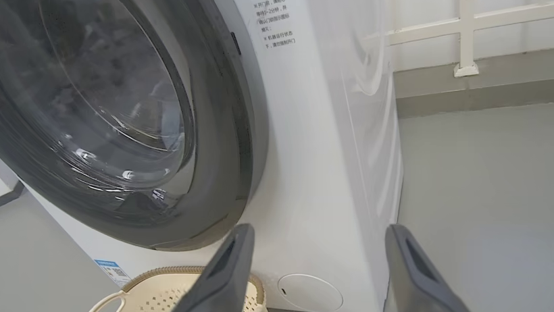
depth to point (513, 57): 97 centimeters
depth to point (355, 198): 36 centimeters
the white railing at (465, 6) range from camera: 86 centimeters
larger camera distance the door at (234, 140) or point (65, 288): point (65, 288)
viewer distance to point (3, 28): 42 centimeters
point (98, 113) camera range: 52 centimeters
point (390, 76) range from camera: 60 centimeters
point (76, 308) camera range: 76 centimeters
